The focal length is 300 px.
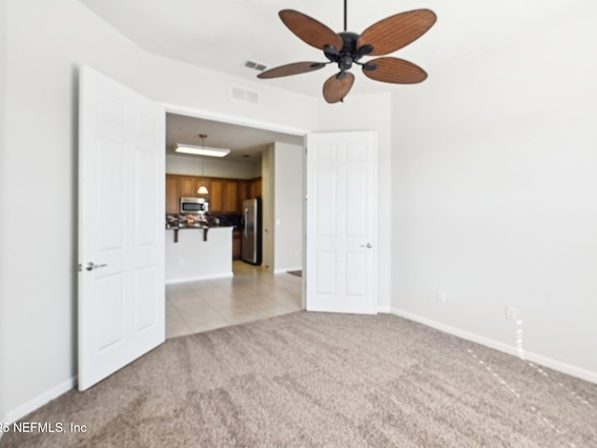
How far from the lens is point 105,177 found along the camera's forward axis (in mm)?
2353

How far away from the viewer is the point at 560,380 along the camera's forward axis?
222 cm

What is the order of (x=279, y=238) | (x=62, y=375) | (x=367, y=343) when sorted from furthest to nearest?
(x=279, y=238)
(x=367, y=343)
(x=62, y=375)

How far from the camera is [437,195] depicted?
3294 mm

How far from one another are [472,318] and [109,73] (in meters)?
4.08

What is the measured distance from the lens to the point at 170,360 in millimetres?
2619

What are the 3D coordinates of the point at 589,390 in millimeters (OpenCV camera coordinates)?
(2102, 1203, 2077)

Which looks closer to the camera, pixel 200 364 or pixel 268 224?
pixel 200 364

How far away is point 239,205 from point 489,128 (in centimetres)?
707

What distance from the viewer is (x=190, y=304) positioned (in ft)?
14.2

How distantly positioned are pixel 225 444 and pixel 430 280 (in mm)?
2660

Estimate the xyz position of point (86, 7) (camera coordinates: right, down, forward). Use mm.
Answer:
(-1616, -1653, 2315)

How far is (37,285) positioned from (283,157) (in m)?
5.17

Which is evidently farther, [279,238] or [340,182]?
[279,238]

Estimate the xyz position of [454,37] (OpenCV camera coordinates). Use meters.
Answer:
(1.40, -1.67, 2.61)

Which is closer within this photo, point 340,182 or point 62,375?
point 62,375

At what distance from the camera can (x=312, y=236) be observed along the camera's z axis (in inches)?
157

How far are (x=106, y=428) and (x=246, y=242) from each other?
6.45 metres

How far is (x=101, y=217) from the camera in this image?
2.31 m

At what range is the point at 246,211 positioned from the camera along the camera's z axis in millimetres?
8061

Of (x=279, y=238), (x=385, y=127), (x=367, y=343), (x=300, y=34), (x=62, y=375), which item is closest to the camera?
(x=300, y=34)

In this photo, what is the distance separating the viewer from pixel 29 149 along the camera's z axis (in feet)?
6.50

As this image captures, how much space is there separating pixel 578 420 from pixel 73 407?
10.6 feet
